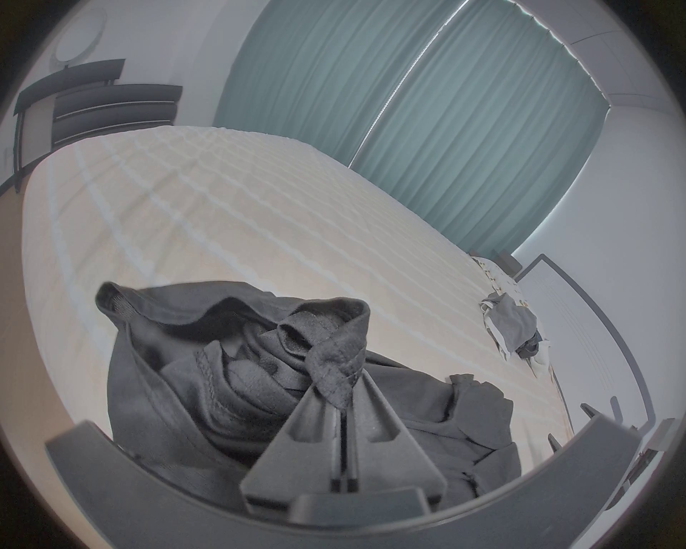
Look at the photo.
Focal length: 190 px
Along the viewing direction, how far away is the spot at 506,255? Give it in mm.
1400 millimetres
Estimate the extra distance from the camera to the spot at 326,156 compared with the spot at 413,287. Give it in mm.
756 millimetres
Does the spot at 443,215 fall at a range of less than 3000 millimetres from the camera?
Yes
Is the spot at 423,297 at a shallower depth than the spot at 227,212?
No
